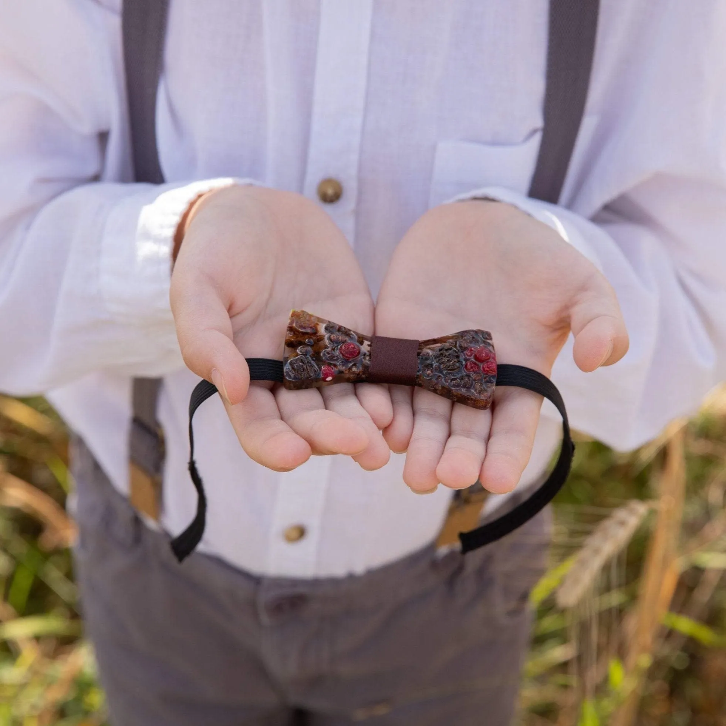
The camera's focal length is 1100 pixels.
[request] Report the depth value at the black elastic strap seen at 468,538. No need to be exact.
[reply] 50 cm, roughly.
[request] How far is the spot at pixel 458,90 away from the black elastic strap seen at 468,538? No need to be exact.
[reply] About 21 cm.
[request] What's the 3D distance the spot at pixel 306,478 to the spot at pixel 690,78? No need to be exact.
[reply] Around 27 cm.
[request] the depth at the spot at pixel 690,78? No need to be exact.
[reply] Roughly 51 cm.
